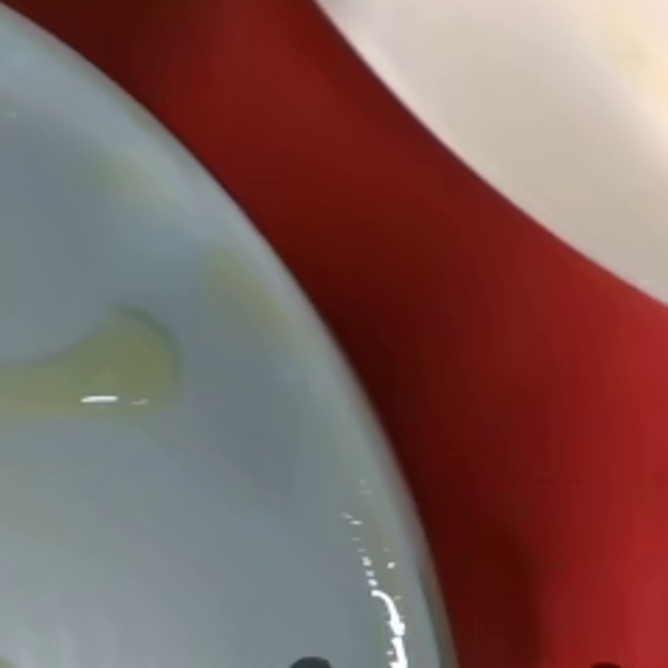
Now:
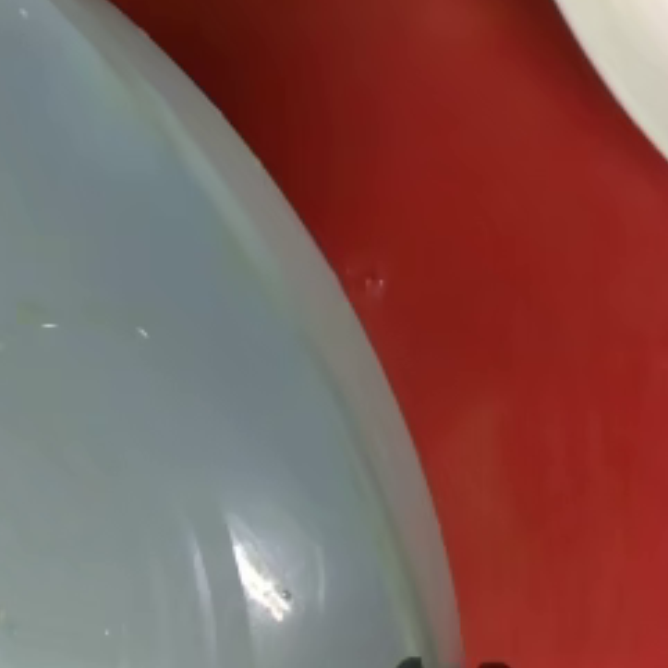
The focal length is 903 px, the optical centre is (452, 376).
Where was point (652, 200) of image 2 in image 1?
[474, 220]
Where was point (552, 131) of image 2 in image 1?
[333, 131]
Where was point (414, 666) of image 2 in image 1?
on the gripper
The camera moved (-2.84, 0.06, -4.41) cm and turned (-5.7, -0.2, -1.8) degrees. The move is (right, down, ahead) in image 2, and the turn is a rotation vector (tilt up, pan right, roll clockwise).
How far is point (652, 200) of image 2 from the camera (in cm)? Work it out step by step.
Match in image 1: (474, 220)
Lens distortion: small
Without the rotation = (474, 220) rotated by (5.7, 0.2, 1.8) degrees = (484, 126)
Shift in x = 484 - 652 = -168 px
Pixels from centre = 484 - 452 = 32 px
Depth = (focal length * move right - pixels from centre * move ahead) / shift = (903 * (-2.84) - 32 * (-4.41)) / (-168) = (-2564.52 - (-141.12)) / (-168) = -2423.4 / (-168) = 14.4 cm
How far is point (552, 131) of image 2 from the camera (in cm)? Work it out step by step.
Match in image 1: (333, 131)
Lens distortion: small
Without the rotation = (333, 131) rotated by (5.7, 0.2, 1.8) degrees = (342, 28)
Shift in x = 342 - 552 = -210 px
Pixels from centre = 342 - 452 = -110 px
Depth = (focal length * move right - pixels from centre * move ahead) / shift = (903 * (-2.84) - (-110) * (-4.41)) / (-210) = (-2564.52 - 485.1) / (-210) = -3049.62 / (-210) = 14.5 cm
